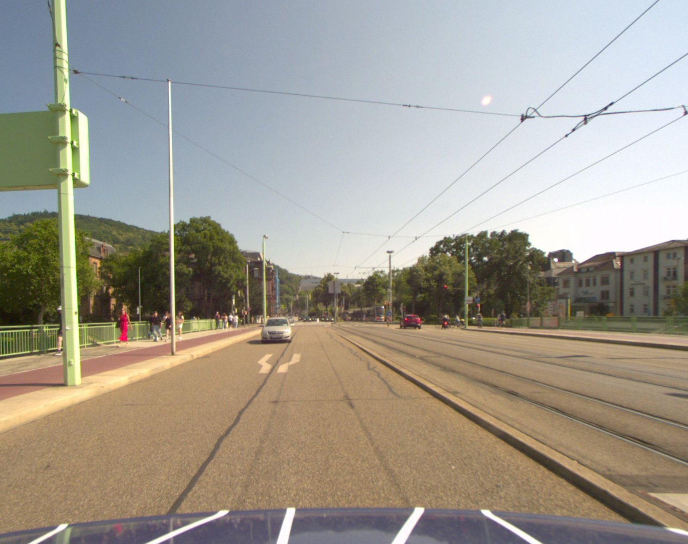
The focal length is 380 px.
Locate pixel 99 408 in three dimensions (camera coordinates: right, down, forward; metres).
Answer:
(-4.68, 2.56, 6.38)

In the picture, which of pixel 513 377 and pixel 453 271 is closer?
pixel 513 377

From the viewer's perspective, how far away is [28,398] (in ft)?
20.2

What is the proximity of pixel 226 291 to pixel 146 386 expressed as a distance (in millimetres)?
67568

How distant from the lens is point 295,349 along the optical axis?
17924mm

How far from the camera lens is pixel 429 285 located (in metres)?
72.5

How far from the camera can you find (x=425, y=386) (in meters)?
8.09

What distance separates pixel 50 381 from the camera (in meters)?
7.83

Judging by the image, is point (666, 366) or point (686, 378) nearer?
point (686, 378)

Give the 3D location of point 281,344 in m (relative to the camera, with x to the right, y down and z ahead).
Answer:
(-3.61, 4.07, 20.66)

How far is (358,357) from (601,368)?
7.08 m

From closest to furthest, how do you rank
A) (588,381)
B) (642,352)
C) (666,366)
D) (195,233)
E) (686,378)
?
(588,381), (686,378), (666,366), (642,352), (195,233)

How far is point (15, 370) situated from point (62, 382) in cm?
292

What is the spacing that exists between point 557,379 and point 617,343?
47.3 ft

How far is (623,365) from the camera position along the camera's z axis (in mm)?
12535

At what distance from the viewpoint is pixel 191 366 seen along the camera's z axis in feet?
39.6

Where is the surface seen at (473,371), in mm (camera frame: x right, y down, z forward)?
(3328, 2665, 10346)

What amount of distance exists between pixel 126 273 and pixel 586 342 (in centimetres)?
6386

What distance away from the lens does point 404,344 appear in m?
18.8

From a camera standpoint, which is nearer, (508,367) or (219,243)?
(508,367)

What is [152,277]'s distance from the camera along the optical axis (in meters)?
66.5

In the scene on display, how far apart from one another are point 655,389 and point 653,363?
19.2ft

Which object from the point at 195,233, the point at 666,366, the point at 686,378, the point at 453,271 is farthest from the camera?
the point at 453,271
